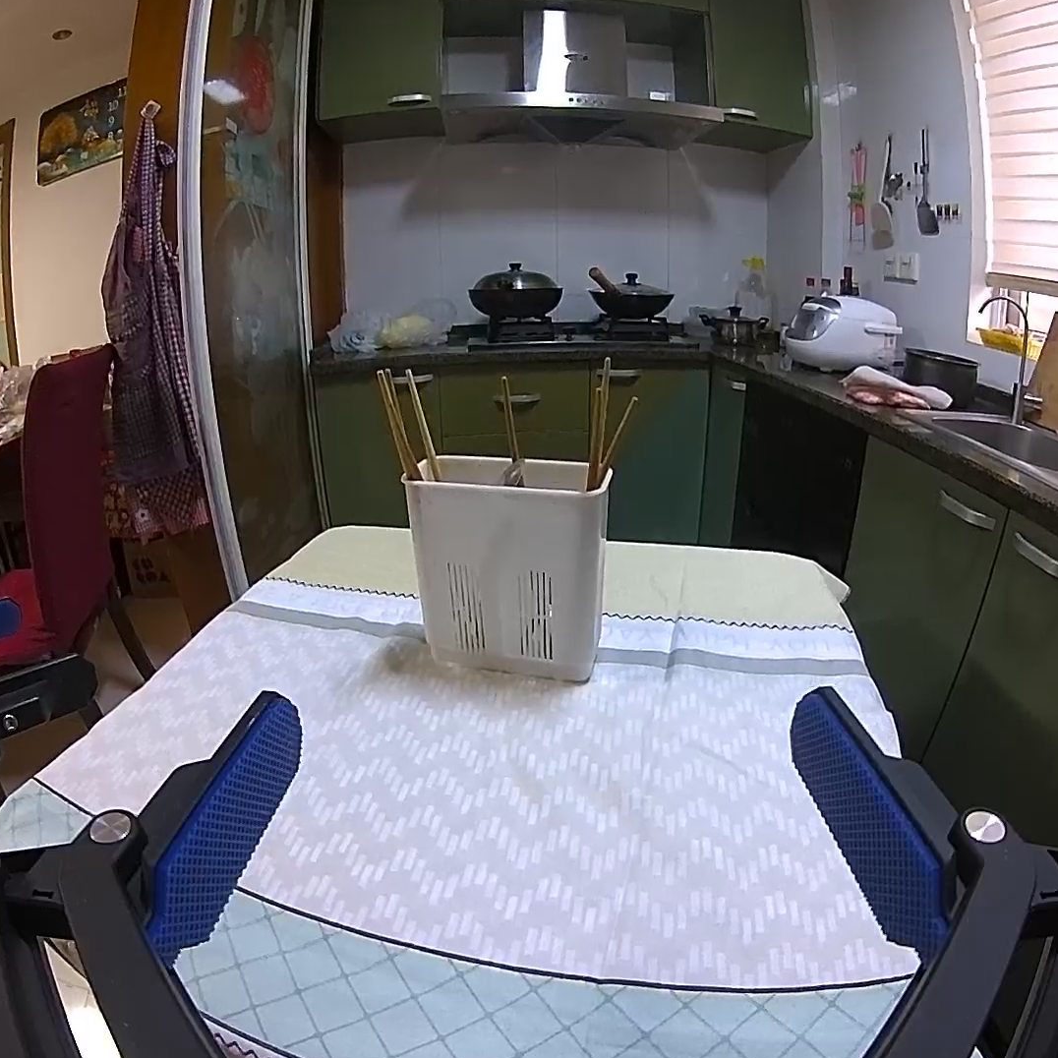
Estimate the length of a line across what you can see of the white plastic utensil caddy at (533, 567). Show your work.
Actual size: about 13.8 cm
Edges: (415, 559), (603, 573)
Size in the image = sqrt((603 - 415)^2 + (573 - 559)^2) = 189 px
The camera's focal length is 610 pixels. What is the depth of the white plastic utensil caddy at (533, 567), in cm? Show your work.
Depth = focal length * actual size / size in the image = 610 * 13.8 / 189 = 44.5 cm
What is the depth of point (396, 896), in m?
0.28
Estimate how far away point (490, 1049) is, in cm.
19.8
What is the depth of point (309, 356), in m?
1.78
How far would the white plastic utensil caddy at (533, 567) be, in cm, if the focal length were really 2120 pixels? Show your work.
Depth = focal length * actual size / size in the image = 2120 * 13.8 / 189 = 154.8 cm
